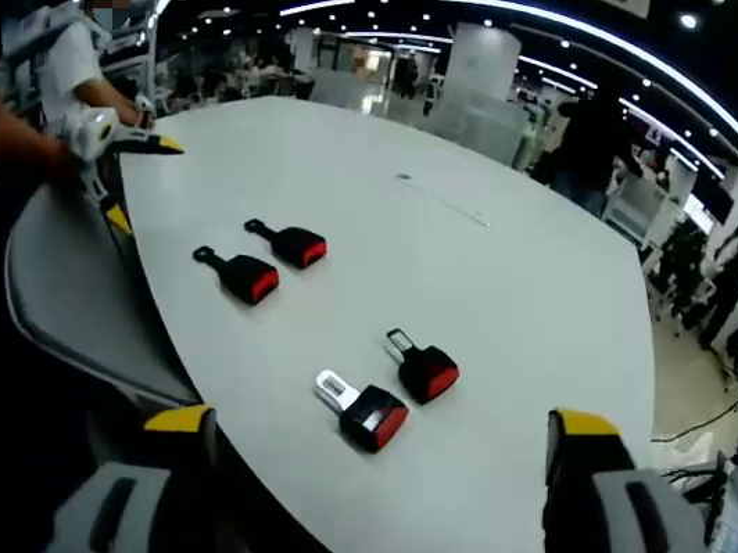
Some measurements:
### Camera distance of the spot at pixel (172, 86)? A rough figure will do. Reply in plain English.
The spot at pixel (172, 86) is at a depth of 341cm.

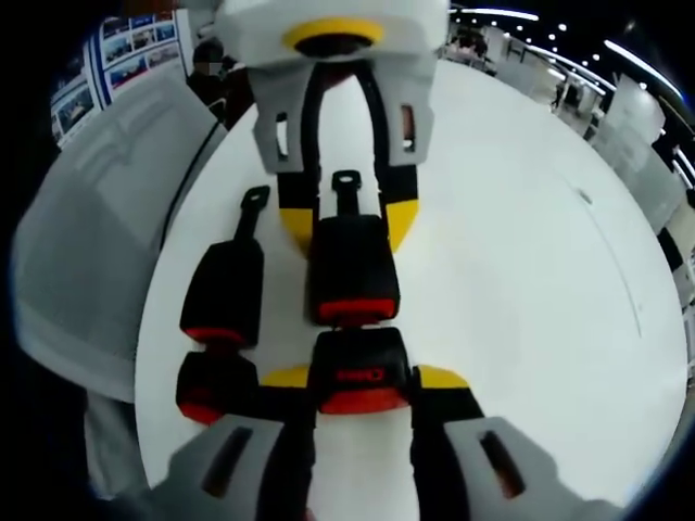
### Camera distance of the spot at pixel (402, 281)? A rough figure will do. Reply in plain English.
The spot at pixel (402, 281) is at a depth of 16cm.

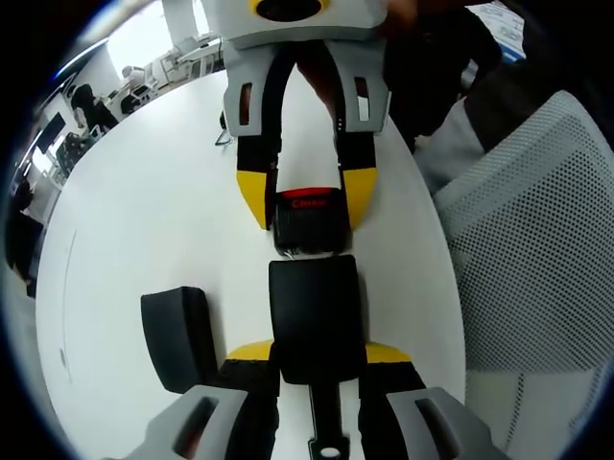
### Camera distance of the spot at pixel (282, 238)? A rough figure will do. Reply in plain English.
The spot at pixel (282, 238) is at a depth of 13cm.

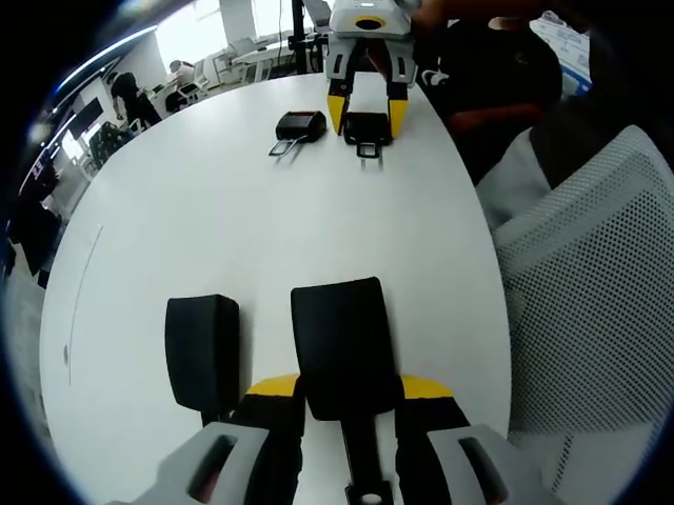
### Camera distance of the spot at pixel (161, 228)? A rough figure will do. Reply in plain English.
The spot at pixel (161, 228) is at a depth of 18cm.

